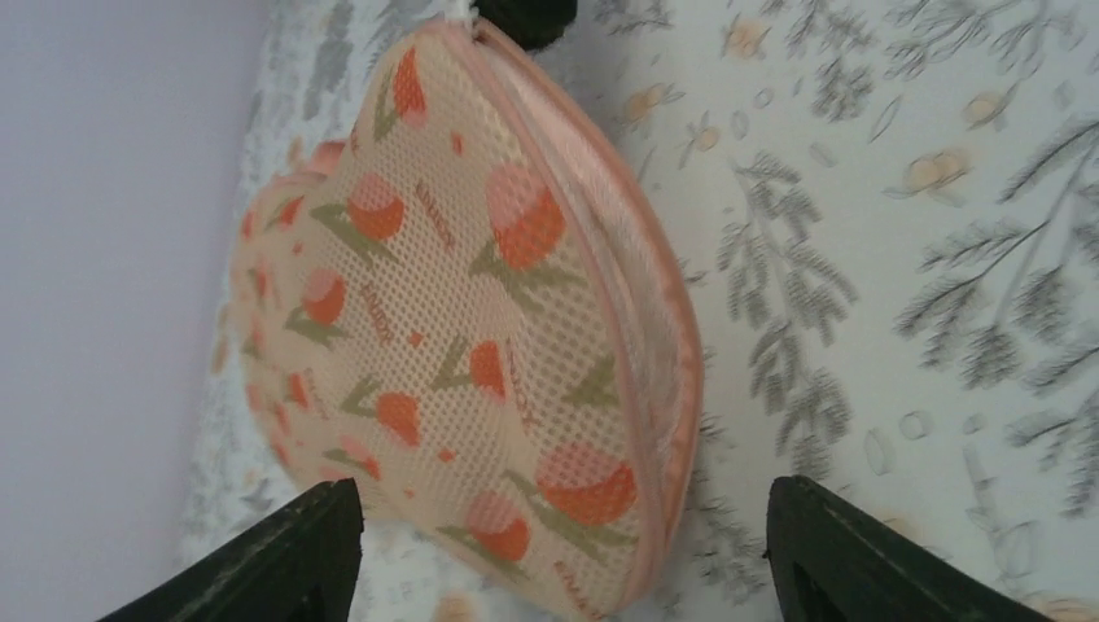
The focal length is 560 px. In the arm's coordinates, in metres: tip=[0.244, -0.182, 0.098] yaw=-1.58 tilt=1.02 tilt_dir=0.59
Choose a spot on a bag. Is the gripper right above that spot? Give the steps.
Bag: at (454, 311)
Spot straight below the gripper: (781, 509)
Offset right in the image: about -0.061 m
Offset up in the image: about 0.055 m
Image right, in the arm's axes = (cos(yaw), sin(yaw)) = (cos(-1.58), sin(-1.58)) = (-0.009, -1.000)
Image up, in the arm's axes = (-sin(yaw), cos(yaw)) = (1.000, -0.009)
Move = offset right * image right + offset up * image up = -0.061 * (-0.009, -1.000) + 0.055 * (1.000, -0.009) = (0.056, 0.061) m
New position = tip + move = (0.244, -0.182) + (0.056, 0.061) = (0.300, -0.121) m
Distance to move = sqrt(0.056^2 + 0.061^2) = 0.083 m
Lined up (within 0.02 m)? 0.083 >= 0.02, so no
